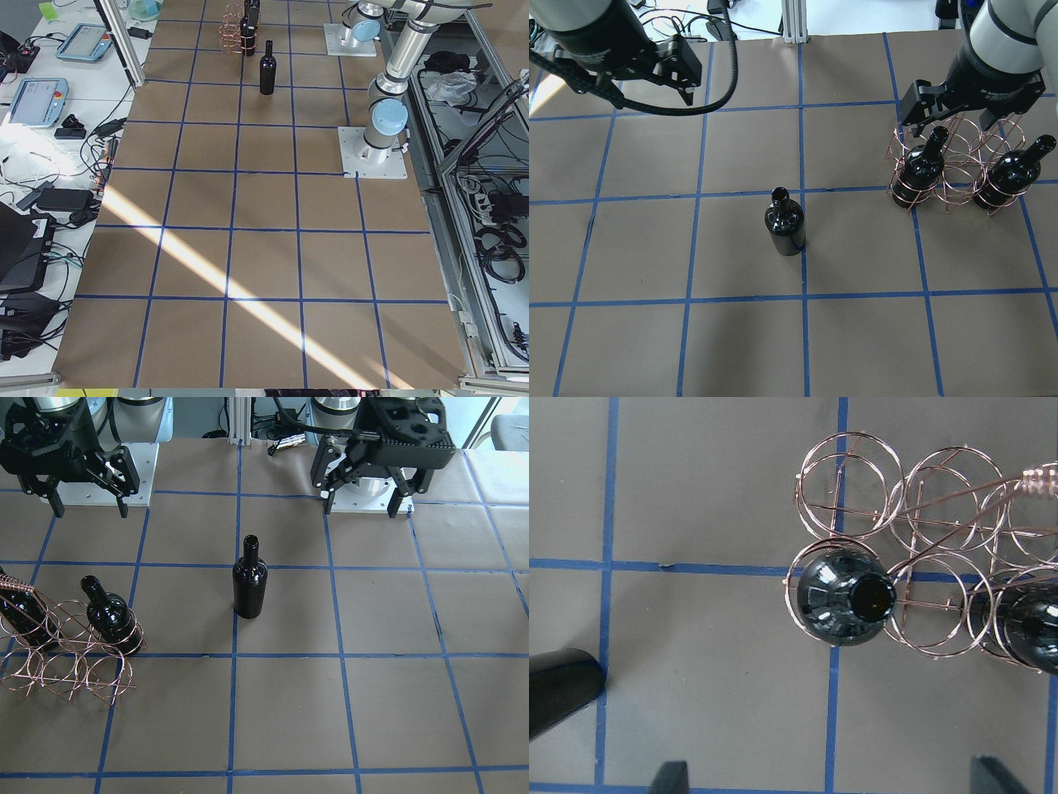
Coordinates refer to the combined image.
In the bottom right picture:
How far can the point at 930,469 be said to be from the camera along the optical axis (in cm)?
48.5

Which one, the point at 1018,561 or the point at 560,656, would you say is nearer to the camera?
the point at 560,656

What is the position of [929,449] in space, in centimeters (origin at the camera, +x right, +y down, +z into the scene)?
(14.3, -15.4, 48.6)

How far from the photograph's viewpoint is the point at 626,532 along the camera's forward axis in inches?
19.02

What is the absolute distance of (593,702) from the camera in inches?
19.13

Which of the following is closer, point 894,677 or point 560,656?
point 560,656

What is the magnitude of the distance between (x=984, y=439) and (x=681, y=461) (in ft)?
1.055

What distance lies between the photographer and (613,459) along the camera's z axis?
0.482 m

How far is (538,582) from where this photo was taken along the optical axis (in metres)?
0.483

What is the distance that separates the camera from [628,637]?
0.485 meters

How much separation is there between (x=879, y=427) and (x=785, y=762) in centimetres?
36.8

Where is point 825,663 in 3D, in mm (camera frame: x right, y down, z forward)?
(34, 72, 487)

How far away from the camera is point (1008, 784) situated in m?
0.124

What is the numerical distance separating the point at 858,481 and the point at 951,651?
0.666ft

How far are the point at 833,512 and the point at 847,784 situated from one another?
0.288 metres

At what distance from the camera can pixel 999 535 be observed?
19.20 inches
